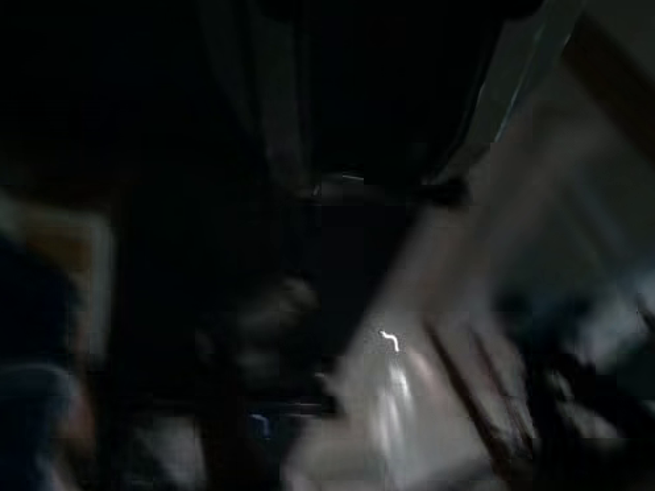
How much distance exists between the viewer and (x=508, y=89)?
0.07m

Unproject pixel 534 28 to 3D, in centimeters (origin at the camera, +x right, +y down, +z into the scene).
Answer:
(2.5, -2.6, 6.6)

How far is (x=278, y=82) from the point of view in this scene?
0.07 metres

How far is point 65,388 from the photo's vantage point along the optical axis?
679mm

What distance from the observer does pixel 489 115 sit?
0.08m

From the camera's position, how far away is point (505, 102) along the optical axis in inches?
2.95

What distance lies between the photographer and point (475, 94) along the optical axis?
0.07 m

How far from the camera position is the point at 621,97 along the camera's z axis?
530mm

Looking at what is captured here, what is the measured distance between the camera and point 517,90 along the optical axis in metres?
0.07

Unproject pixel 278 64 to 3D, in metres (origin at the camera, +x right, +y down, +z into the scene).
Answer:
(-0.006, -0.023, 0.069)

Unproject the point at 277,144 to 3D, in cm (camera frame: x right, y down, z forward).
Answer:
(-0.7, -1.5, 8.0)

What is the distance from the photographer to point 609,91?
0.54 metres
